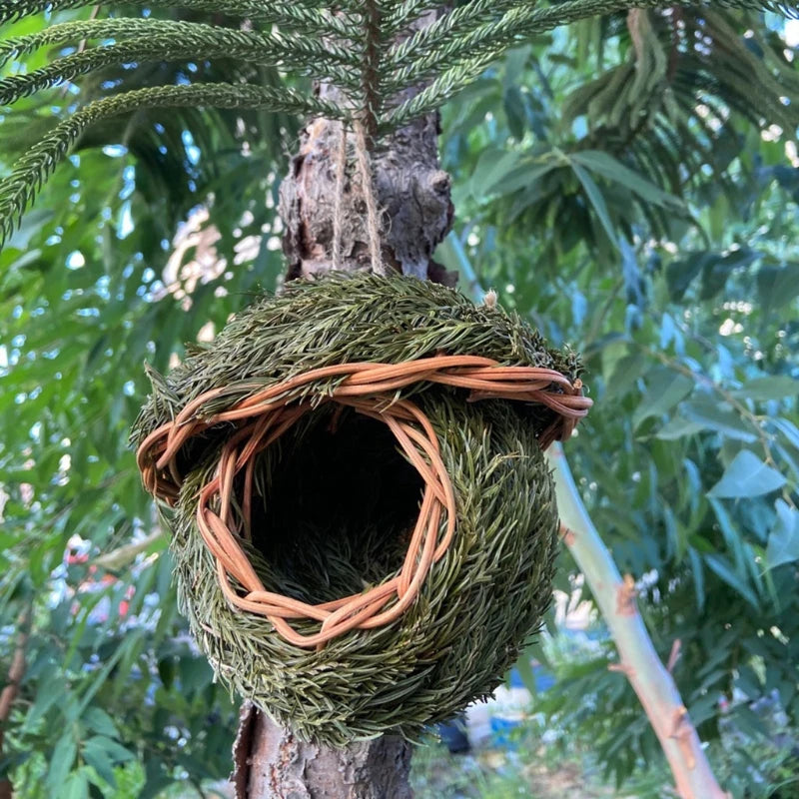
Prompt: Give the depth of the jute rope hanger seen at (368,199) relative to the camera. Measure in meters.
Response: approx. 0.490 m

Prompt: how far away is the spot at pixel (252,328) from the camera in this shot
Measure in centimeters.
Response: approx. 45.8 cm

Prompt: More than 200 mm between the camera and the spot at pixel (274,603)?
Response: yes

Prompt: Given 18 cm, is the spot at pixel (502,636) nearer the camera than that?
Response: no

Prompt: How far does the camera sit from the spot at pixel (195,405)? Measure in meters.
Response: approx. 0.427 m

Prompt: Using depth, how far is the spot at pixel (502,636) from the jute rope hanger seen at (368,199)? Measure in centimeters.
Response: approx. 17.8 cm

